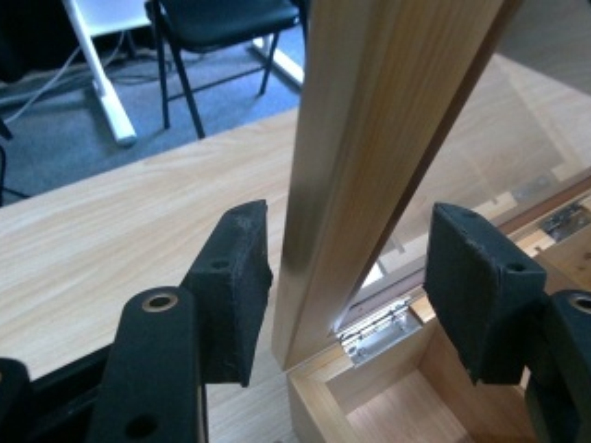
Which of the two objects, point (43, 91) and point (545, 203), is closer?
point (545, 203)

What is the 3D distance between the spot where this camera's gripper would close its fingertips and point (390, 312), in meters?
0.088

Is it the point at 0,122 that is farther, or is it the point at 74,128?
the point at 74,128

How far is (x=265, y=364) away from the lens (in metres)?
0.249

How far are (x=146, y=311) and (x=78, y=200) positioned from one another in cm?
33.8

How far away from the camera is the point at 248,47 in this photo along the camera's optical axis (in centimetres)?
198.7

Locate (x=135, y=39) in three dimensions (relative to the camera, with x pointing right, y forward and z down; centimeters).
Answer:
(-73.2, 186.5, -83.6)

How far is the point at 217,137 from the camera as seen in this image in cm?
42.0

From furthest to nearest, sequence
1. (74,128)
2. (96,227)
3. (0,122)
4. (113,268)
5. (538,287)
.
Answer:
1. (74,128)
2. (0,122)
3. (96,227)
4. (113,268)
5. (538,287)

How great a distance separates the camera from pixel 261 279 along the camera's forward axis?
9.3 centimetres

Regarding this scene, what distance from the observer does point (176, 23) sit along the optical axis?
3.481 ft

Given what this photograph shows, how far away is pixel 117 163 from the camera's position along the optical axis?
1.387 meters

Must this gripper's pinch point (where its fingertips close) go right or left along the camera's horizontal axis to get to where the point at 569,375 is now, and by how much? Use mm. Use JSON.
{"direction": "right", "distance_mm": 27}

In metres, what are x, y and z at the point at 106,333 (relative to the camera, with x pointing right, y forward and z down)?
(-0.125, 0.269, 0.074)

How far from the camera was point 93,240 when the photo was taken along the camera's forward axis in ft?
1.069

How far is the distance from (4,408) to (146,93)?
72.16 inches

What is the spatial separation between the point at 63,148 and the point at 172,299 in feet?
5.317

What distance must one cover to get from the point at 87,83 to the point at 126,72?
170mm

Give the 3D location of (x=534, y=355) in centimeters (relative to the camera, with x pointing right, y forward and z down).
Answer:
(4.4, 7.2, 2.5)

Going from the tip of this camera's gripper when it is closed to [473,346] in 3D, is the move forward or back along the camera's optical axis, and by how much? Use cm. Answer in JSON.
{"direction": "back", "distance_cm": 3.2}

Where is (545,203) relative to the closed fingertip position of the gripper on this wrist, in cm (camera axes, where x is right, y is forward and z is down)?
(13.0, 11.1, -1.8)

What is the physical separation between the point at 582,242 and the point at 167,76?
6.114ft

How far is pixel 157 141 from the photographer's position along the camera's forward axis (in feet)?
4.793

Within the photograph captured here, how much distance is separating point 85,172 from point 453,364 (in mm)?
1416

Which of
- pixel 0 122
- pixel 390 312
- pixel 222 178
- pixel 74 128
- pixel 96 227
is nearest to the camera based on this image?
pixel 390 312

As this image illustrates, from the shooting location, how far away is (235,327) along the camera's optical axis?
0.253ft

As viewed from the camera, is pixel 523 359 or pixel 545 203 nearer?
pixel 523 359
